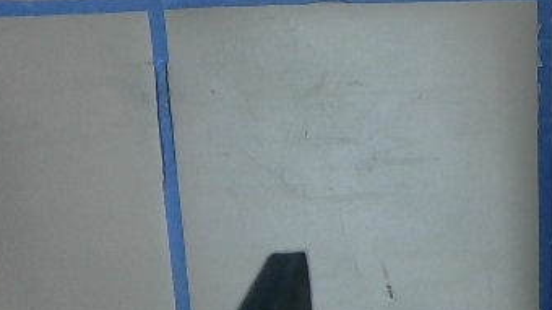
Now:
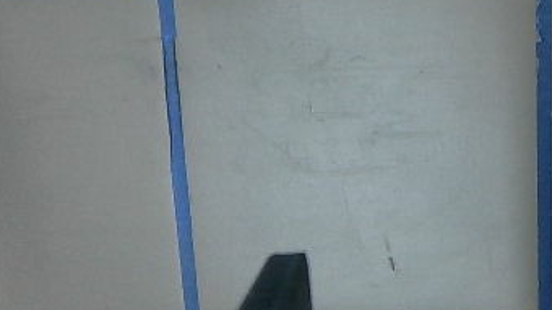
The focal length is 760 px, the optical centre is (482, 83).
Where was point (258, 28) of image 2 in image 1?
[253, 53]
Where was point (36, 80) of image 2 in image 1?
[26, 105]
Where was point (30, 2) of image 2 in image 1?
[18, 26]
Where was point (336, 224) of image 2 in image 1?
[333, 252]
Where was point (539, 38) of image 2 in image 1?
[540, 63]
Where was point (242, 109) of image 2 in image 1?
[237, 135]
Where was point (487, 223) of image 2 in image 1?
[487, 250]
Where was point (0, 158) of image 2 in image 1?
out of view
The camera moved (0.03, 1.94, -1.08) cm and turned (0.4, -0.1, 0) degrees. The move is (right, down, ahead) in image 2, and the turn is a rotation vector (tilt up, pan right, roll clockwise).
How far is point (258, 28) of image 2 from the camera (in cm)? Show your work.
Same point in image 1: (253, 53)
Lens distortion: small
Corrected for the turn = (253, 53) rotated by (-0.4, 0.1, 0) degrees = (255, 58)
Parallax in y = 58 - 28 = 30 px
Pixels from centre = 58 - 83 = -25 px
Depth = (focal length · move down - pixels from centre · move ahead) / parallax = (760 · 1.94 - (-25) · (-1.08)) / 30 = (1474.4 - 27) / 30 = 1447.4 / 30 = 48.2 cm
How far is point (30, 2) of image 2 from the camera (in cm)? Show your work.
Same point in image 1: (18, 26)
Lens distortion: small
Corrected for the turn = (18, 26) rotated by (-0.4, 0.1, 0) degrees = (20, 31)
Parallax in y = 31 - 2 = 29 px
Pixels from centre = 31 - 83 = -52 px
Depth = (focal length · move down - pixels from centre · move ahead) / parallax = (760 · 1.94 - (-52) · (-1.08)) / 29 = (1474.4 - 56.16) / 29 = 1418.24 / 29 = 48.9 cm
